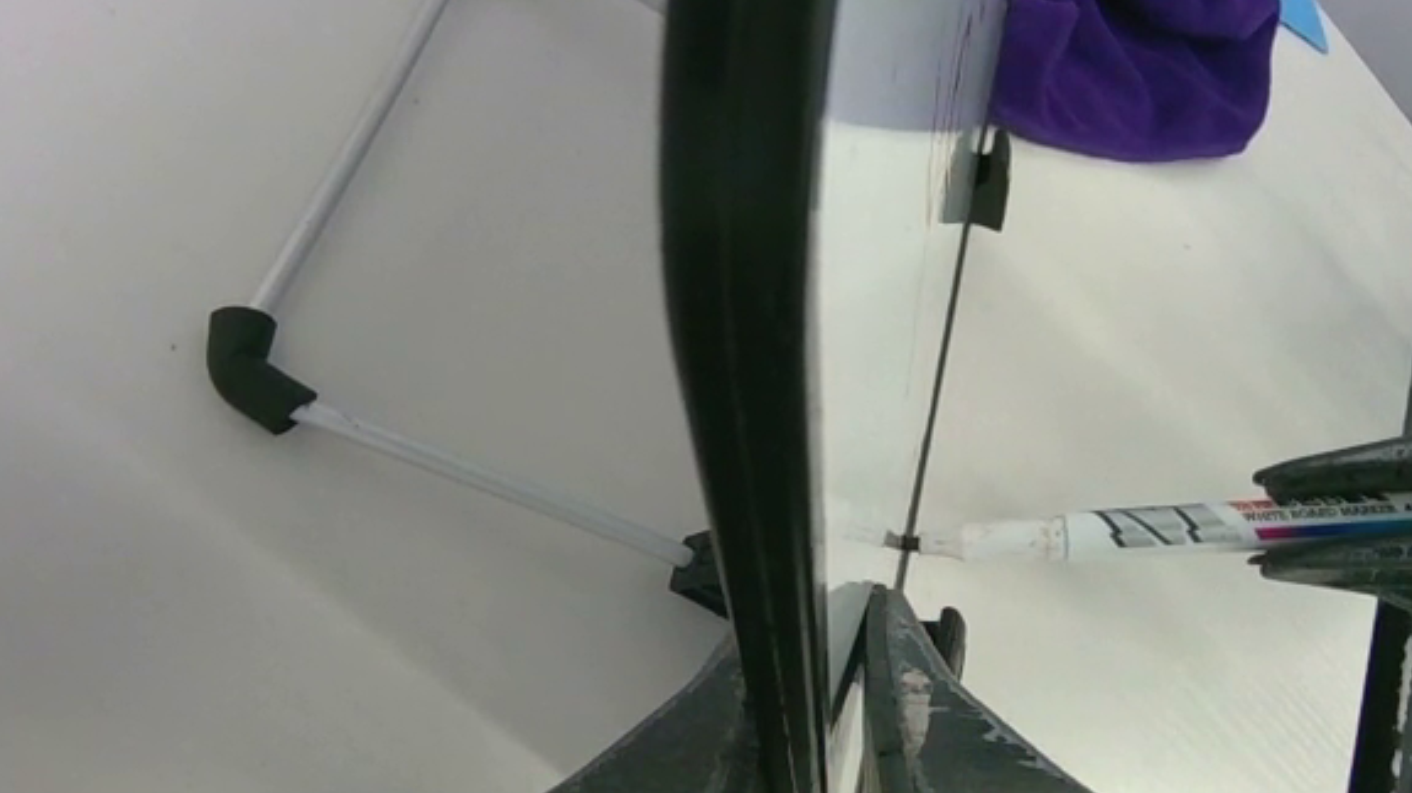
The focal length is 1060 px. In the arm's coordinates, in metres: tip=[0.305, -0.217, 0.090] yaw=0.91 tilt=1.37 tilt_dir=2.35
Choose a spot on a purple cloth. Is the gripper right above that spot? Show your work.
Purple cloth: at (1143, 6)
Where the gripper would land: (598, 735)
Error right in the picture ≈ 0.193 m
Error up in the picture ≈ 0.308 m
Picture right, in the arm's axes = (cos(yaw), sin(yaw)) = (cos(0.91), sin(0.91)) = (0.614, 0.790)
Picture up, in the arm's axes = (-sin(yaw), cos(yaw)) = (-0.790, 0.614)
Move = error right × picture right + error up × picture up = 0.193 × (0.614, 0.790) + 0.308 × (-0.790, 0.614) = (-0.125, 0.342) m
New position = tip + move = (0.305, -0.217) + (-0.125, 0.342) = (0.180, 0.125) m
Distance to move = √((-0.125)² + 0.342²) = 0.364 m
Lined up (within 0.02 m)? 0.364 ≥ 0.02, so no
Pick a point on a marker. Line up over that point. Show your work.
Marker: at (1243, 526)
Where the gripper would land: (598, 735)
Error right in the picture ≈ 0.092 m
Error up in the picture ≈ 0.033 m
Picture right, in the arm's axes = (cos(yaw), sin(yaw)) = (cos(0.91), sin(0.91)) = (0.614, 0.790)
Picture up, in the arm's axes = (-sin(yaw), cos(yaw)) = (-0.790, 0.614)
Move = error right × picture right + error up × picture up = 0.092 × (0.614, 0.790) + 0.033 × (-0.790, 0.614) = (0.030, 0.093) m
New position = tip + move = (0.305, -0.217) + (0.030, 0.093) = (0.335, -0.124) m
Distance to move = √(0.030² + 0.093²) = 0.098 m
Lined up before the move (within 0.02 m)? 0.098 ≥ 0.02, so no
